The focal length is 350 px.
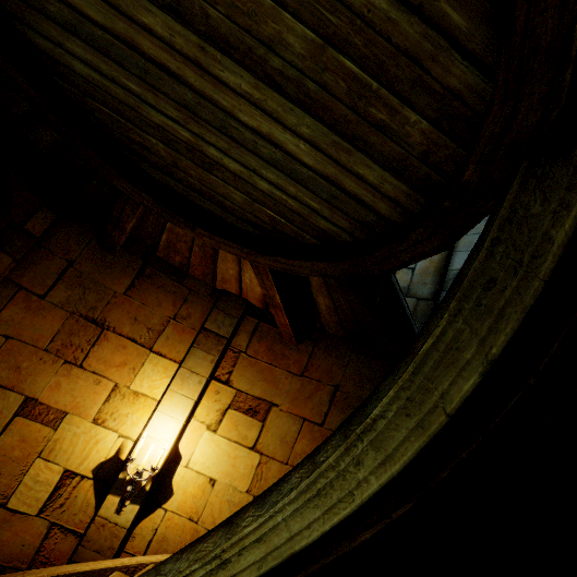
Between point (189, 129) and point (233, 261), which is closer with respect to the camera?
point (189, 129)

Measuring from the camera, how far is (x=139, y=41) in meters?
2.30

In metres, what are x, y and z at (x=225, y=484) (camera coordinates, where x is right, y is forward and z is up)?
(-0.92, 4.99, -2.90)

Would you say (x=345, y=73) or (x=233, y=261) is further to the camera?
(x=233, y=261)

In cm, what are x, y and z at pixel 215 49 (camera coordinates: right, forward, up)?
(-41, 211, 135)

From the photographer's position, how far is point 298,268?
3452 millimetres

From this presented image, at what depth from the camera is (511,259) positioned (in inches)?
62.6

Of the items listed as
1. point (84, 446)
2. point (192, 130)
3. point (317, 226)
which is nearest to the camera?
point (192, 130)

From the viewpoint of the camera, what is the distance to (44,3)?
7.78 feet

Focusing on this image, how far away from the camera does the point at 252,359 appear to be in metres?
5.85

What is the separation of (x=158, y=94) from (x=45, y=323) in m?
4.10

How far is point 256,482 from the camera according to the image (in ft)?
16.2

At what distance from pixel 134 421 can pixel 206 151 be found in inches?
168

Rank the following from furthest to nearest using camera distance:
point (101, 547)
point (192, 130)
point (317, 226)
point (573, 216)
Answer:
point (101, 547), point (317, 226), point (192, 130), point (573, 216)

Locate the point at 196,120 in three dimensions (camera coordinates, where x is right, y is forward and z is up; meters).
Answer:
(-0.65, 2.64, 1.20)

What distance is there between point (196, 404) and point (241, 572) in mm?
3402

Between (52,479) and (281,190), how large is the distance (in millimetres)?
5055

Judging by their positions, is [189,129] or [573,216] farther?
[189,129]

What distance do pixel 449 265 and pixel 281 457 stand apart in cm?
401

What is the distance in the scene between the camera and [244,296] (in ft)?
20.0

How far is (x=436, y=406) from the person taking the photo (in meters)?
1.76

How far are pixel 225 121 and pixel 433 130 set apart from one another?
140 cm

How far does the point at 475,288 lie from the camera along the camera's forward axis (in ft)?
5.54
